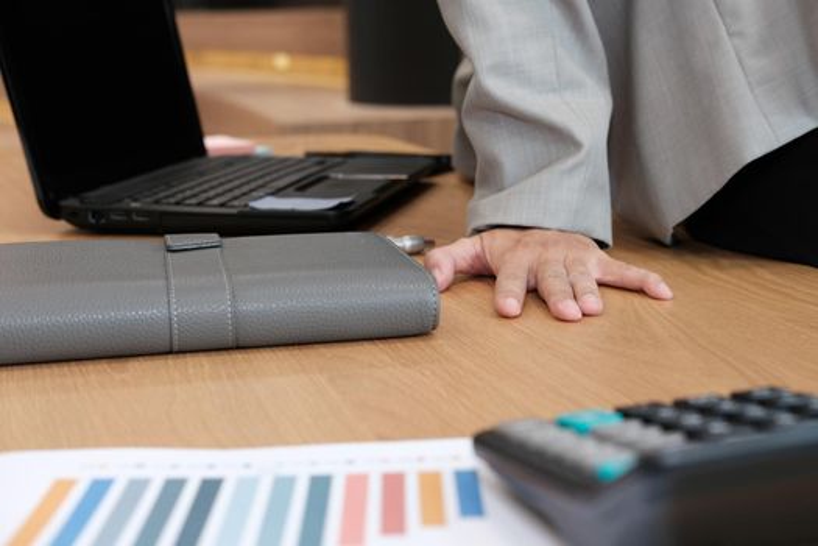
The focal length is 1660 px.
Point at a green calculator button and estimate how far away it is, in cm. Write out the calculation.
Position in the image: (588, 420)
Edges: (557, 423), (622, 417)
Apparent size = sqrt((622 - 557)^2 + (423 - 417)^2) = 65 px
Real size ≈ 2.7 cm
Distance = focal length * real size / apparent size = 1660 * 2.7 / 65 = 69.0 cm
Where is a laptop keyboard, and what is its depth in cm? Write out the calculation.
Position in the image: (223, 180)
Edges: (86, 198), (342, 161)
Apparent size = sqrt((342 - 86)^2 + (198 - 161)^2) = 259 px
Real size ≈ 19.4 cm
Distance = focal length * real size / apparent size = 1660 * 19.4 / 259 = 124.3 cm
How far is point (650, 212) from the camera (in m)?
1.09
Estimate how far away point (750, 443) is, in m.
0.64
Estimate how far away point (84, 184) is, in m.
1.18
